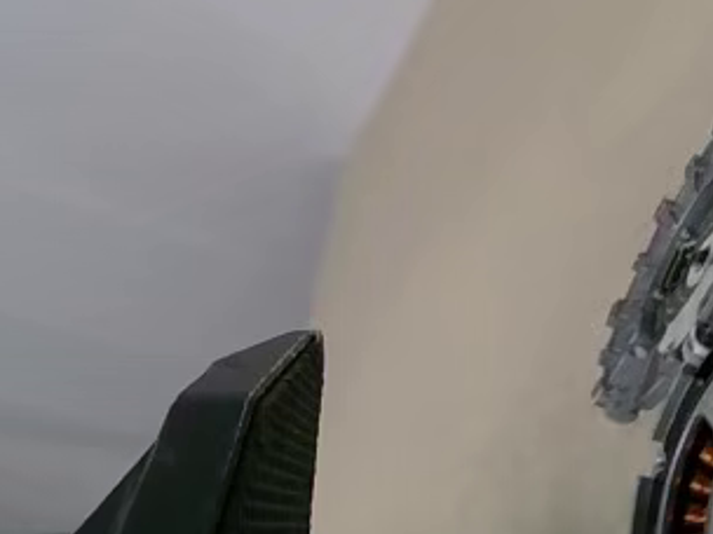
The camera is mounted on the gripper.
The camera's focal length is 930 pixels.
1. From this vantage point, how far off is the point at (688, 338), in centimetres?
20.3 cm
2. Depth to the point at (294, 439), please. (in centimetres)
8.8 cm
3. How far does the camera sit from the point at (627, 315), in centimetres?
24.6 cm
4. Estimate the camera's range to the point at (123, 530). (in centimetres)
6.8 cm
5. What's nearer the camera in this picture, the point at (235, 429) or the point at (601, 446)?
The point at (235, 429)
6. Camera-to-point at (697, 169) range, in centimetres?
23.8 cm
7. What is the true 3D distance from the point at (294, 439) to the point at (697, 169), in centimetres?
18.2 cm
